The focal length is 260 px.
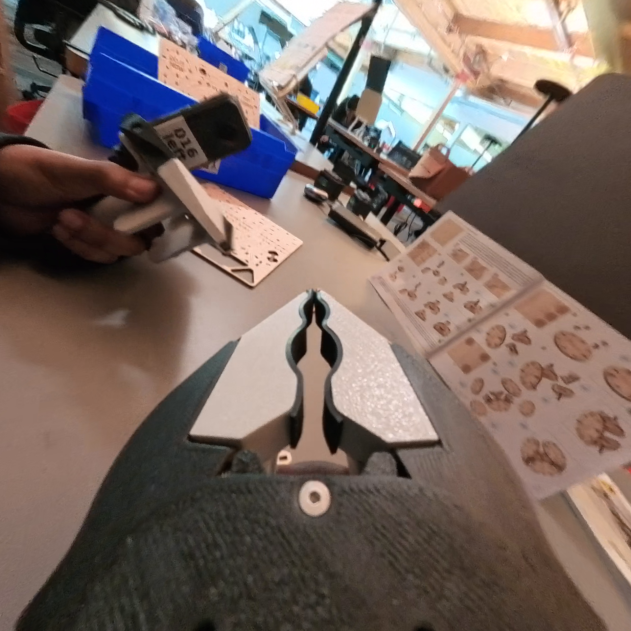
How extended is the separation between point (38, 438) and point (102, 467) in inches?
1.32

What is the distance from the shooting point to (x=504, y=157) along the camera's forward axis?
424 millimetres

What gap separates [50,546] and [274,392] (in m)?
0.132

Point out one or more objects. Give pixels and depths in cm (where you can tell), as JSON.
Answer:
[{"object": "printed instruction sheet", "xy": [512, 358], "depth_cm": 31.7}, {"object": "flat wooden punch-out sheet", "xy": [252, 239], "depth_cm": 37.1}, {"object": "cable", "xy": [351, 222]}]

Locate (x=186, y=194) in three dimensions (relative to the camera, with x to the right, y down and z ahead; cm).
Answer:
(-7.7, -7.2, 15.9)

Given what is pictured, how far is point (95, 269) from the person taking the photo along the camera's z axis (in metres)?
0.219

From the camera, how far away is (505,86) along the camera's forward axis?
15.908 feet

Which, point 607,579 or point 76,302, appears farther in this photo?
point 607,579

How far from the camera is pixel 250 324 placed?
10.19 inches

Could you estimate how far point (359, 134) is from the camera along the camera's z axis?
2672mm

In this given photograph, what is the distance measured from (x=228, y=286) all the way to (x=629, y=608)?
1.543ft

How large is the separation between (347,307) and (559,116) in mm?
435

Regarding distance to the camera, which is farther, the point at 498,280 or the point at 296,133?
the point at 296,133

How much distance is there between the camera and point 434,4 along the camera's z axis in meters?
4.680

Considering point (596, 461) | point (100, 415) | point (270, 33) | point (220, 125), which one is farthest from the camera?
point (270, 33)

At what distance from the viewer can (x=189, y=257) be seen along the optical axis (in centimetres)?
28.6

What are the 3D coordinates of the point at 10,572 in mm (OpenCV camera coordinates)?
(-120, 101, 104)

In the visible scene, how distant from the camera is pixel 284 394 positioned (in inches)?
2.97
